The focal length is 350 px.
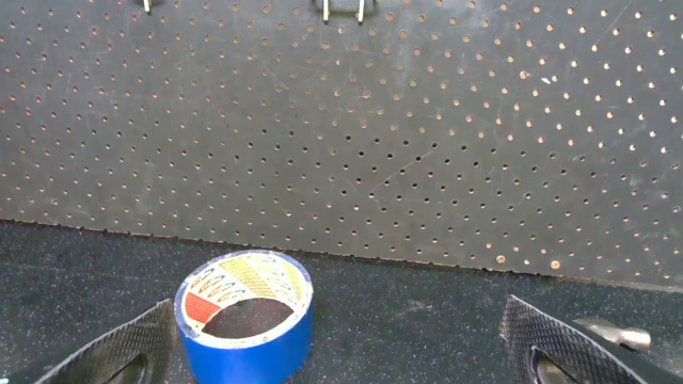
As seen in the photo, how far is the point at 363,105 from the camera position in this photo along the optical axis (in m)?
0.306

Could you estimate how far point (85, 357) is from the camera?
2.58 inches

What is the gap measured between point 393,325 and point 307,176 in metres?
0.152

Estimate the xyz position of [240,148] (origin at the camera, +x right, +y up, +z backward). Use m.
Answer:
(-0.094, 0.044, -0.331)

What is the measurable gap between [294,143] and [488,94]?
174 mm

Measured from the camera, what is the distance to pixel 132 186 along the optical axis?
0.357m

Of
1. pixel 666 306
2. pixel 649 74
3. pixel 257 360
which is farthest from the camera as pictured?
pixel 666 306

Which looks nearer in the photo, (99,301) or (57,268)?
(99,301)

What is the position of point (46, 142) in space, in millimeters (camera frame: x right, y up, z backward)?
(-297, 54, -351)

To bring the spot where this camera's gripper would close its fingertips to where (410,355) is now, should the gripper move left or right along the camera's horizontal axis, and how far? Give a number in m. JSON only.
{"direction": "right", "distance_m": 0.052}

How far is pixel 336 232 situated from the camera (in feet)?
1.134

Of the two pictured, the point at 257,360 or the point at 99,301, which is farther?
the point at 99,301

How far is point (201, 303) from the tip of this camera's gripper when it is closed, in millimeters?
193

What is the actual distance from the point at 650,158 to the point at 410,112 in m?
0.208

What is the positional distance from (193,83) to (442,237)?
272 millimetres

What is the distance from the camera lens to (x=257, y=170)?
33.6 centimetres

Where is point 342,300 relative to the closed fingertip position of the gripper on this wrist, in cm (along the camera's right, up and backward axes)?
(0.2, -6.0, -20.2)

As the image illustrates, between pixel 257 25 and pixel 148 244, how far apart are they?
239mm

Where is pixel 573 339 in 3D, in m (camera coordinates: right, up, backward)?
(0.049, -0.031, -0.073)

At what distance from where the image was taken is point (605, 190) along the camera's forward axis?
307mm

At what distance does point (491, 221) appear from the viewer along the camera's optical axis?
12.83 inches

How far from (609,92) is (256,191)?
31.8 centimetres

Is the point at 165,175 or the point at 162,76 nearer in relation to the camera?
the point at 162,76

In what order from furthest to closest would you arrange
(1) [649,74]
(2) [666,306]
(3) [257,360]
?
(2) [666,306], (1) [649,74], (3) [257,360]

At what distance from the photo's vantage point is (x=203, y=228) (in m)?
0.361

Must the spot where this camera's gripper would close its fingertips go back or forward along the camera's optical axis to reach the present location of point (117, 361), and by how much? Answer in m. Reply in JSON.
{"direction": "back", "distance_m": 0.028}

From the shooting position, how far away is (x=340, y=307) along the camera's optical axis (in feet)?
0.967
